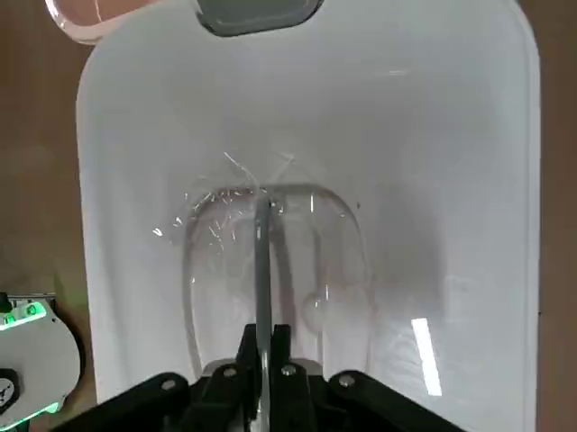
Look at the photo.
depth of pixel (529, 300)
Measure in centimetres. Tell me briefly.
Pixel (529, 300) is at a depth of 16.9 centimetres.
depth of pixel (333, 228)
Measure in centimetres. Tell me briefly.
Pixel (333, 228) is at a depth of 18.3 centimetres.
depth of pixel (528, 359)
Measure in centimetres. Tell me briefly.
Pixel (528, 359) is at a depth of 17.0 centimetres.
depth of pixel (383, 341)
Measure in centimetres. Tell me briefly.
Pixel (383, 341) is at a depth of 18.0 centimetres.
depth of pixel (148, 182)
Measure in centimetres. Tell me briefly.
Pixel (148, 182) is at a depth of 20.3 centimetres.
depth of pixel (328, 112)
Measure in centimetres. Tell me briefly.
Pixel (328, 112) is at a depth of 18.1 centimetres.
